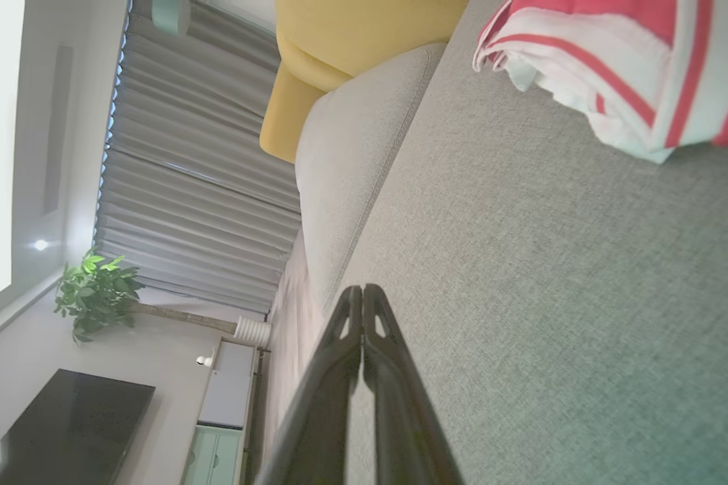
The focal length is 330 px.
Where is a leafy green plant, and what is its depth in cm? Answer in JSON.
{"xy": [96, 294], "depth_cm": 286.4}
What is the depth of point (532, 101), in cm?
18.8
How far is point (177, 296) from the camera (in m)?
3.96
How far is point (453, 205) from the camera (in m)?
0.23
